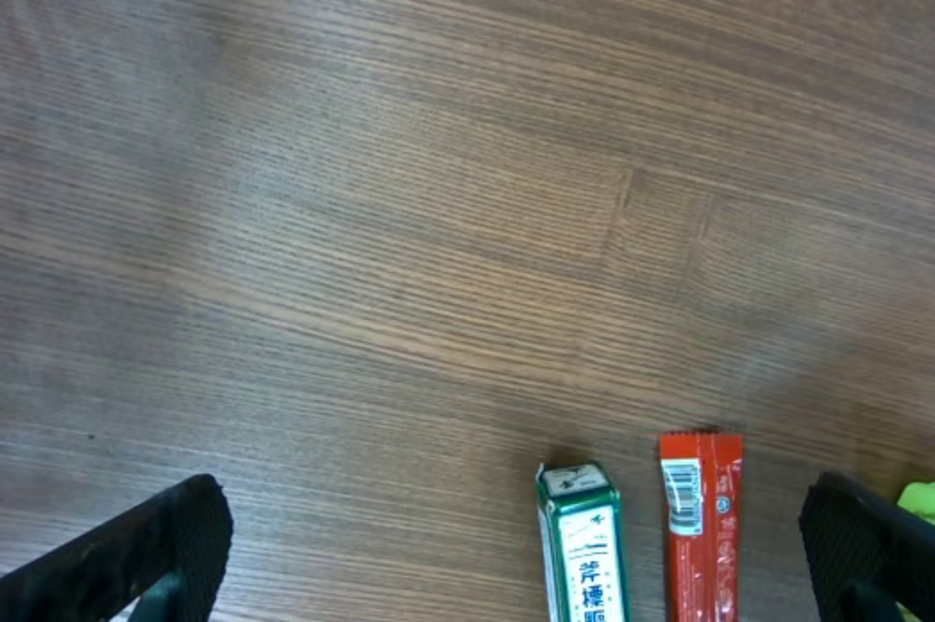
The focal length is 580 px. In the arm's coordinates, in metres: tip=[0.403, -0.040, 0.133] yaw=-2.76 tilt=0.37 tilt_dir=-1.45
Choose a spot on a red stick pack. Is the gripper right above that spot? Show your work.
Red stick pack: at (699, 454)
Spot straight below the gripper: (482, 349)
Gap right in the picture: about 0.093 m
Gap up in the picture: about -0.046 m
Picture right, in the arm's axes = (cos(yaw), sin(yaw)) = (cos(-2.76), sin(-2.76)) = (-0.928, -0.372)
Picture up, in the arm's axes = (-sin(yaw), cos(yaw)) = (0.372, -0.928)
Move = gap right * picture right + gap up * picture up = 0.093 * (-0.928, -0.372) + (-0.046) * (0.372, -0.928) = (-0.103, 0.008) m
Target = tip + move = (0.403, -0.040) + (-0.103, 0.008) = (0.300, -0.032) m
Distance to move = sqrt((-0.103)^2 + 0.008^2) = 0.103 m
Lined up (within 0.02 m)? 0.103 >= 0.02, so no
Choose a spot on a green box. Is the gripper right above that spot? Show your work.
Green box: at (580, 499)
Spot straight below the gripper: (482, 349)
Gap right in the picture: about 0.038 m
Gap up in the picture: about -0.054 m
Picture right, in the arm's axes = (cos(yaw), sin(yaw)) = (cos(-2.76), sin(-2.76)) = (-0.928, -0.372)
Picture up, in the arm's axes = (-sin(yaw), cos(yaw)) = (0.372, -0.928)
Move = gap right * picture right + gap up * picture up = 0.038 * (-0.928, -0.372) + (-0.054) * (0.372, -0.928) = (-0.055, 0.036) m
Target = tip + move = (0.403, -0.040) + (-0.055, 0.036) = (0.348, -0.004) m
Distance to move = sqrt((-0.055)^2 + 0.036^2) = 0.066 m
Lined up (within 0.02 m)? 0.066 >= 0.02, so no
